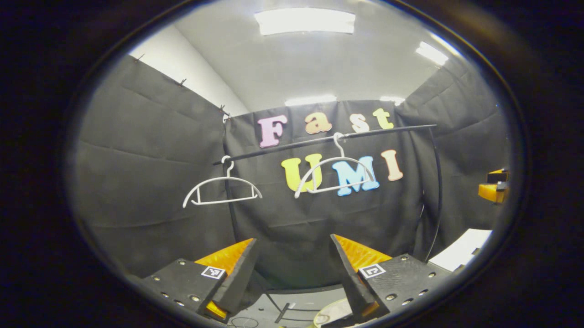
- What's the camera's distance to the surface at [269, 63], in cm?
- 171.9 cm
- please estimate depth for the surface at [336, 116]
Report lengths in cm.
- 120.5 cm
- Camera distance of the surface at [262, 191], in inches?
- 45.0 in
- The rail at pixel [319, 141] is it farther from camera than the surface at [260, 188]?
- no
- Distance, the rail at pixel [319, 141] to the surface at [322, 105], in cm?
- 96.6 cm
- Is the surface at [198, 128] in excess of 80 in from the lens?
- no
